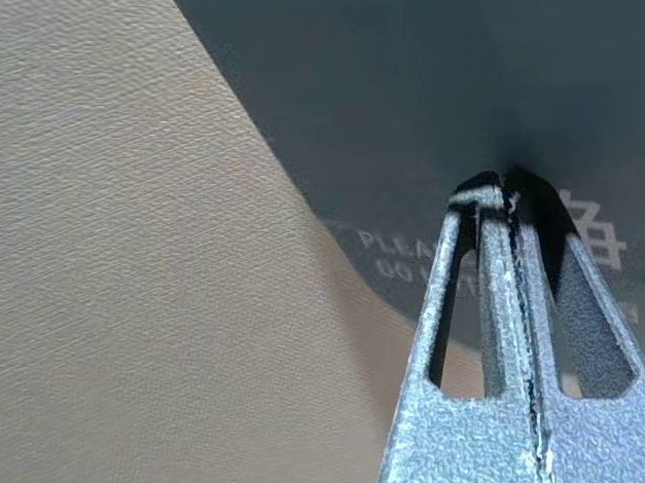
Operator: What's the straight distance from pixel column 366, row 140 over to pixel column 18, row 362?
A: 25.0 centimeters
B: 4.3 centimeters
C: 13.9 centimeters
D: 7.7 centimeters
Robot: C: 13.9 centimeters
Operator: From the camera, how far is pixel column 189, row 115?
A: 5.0 centimeters
B: 36.5 centimeters
C: 9.7 centimeters
D: 18.8 centimeters
Robot: D: 18.8 centimeters
Operator: Range to pixel column 131, row 250?
A: 12.8 centimeters
B: 20.5 centimeters
Robot: B: 20.5 centimeters
Operator: Any idea how far pixel column 134, row 259 is from pixel column 155, row 25?
A: 4.1 centimeters
B: 6.9 centimeters
Robot: B: 6.9 centimeters
Operator: Can you see whether pixel column 18, row 362 or pixel column 37, row 126 is farther from the camera?
A: pixel column 18, row 362
B: pixel column 37, row 126
Robot: A: pixel column 18, row 362
Operator: Which of pixel column 134, row 259 and pixel column 366, row 140 is at the greater distance from the camera?
A: pixel column 366, row 140
B: pixel column 134, row 259
Robot: B: pixel column 134, row 259
Operator: How far is pixel column 155, row 25 from where the picture was taken?
A: 4.2 centimeters
B: 17.3 centimeters
C: 34.9 centimeters
D: 8.6 centimeters
Robot: B: 17.3 centimeters
Operator: Can you estimate how far pixel column 189, row 115 is from pixel column 37, row 126?
A: 2.3 centimeters
B: 3.6 centimeters
C: 5.6 centimeters
Robot: B: 3.6 centimeters
